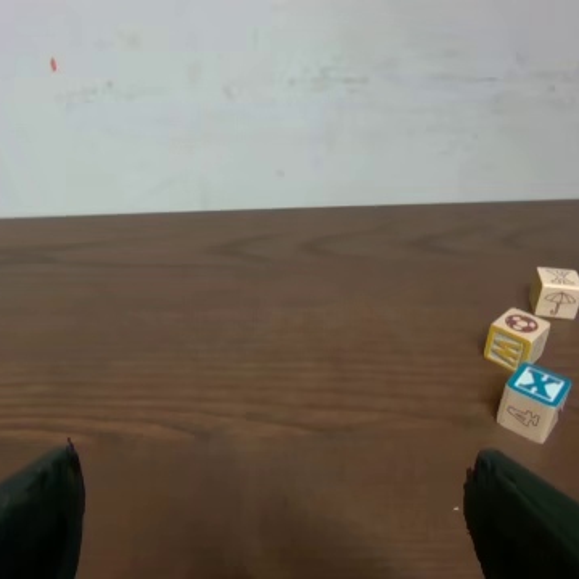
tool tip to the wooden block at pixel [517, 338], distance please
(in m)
Around 0.300 m to the wooden block at pixel [517, 338].
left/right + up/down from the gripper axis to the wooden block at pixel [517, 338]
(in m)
Aligning the claw with the wooden block at pixel [517, 338] in the gripper's frame takes 0.161 m right and 0.110 m down.
